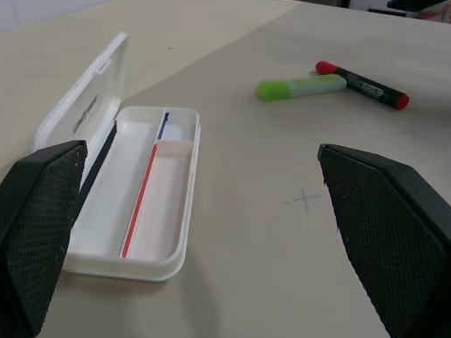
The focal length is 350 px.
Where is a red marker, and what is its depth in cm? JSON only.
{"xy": [388, 96], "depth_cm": 36.7}
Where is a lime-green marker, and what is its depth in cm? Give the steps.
Pixel: (269, 91)
Edge pixels: (256, 92), (346, 82)
Span in the image = √((346 - 256)² + (92 - 82)²) = 91 px
Real span ≈ 10.9 cm
Depth = focal length × real span / span in the image = 350 × 10.9 / 91 = 41.9 cm
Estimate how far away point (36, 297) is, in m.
0.068
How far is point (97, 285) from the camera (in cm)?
20.6
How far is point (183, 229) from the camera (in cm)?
23.0
